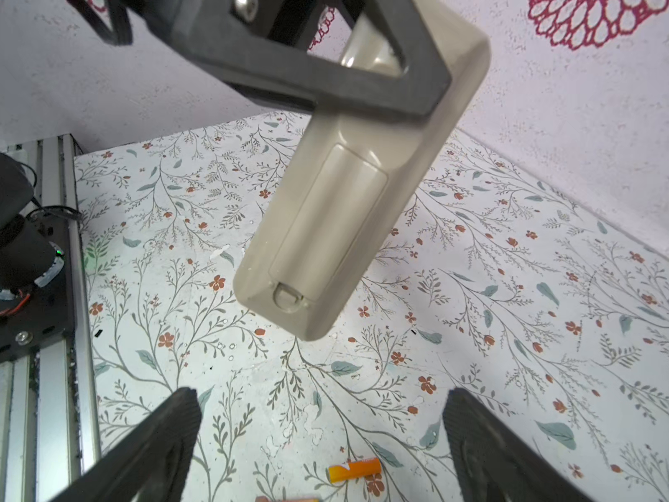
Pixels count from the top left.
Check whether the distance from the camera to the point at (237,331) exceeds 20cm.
Yes
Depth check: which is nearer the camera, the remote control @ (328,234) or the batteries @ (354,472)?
The closer one is the remote control.
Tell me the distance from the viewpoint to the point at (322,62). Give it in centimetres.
It's 8.7cm away.
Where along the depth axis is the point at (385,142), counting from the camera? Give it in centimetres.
10.0cm or so.
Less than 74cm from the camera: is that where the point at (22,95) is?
Yes
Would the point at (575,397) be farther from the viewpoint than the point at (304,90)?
Yes
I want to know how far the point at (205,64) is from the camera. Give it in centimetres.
The point at (205,64) sits about 8.2cm away.
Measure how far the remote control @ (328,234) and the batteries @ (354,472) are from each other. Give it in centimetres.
Roughly 21.5cm.
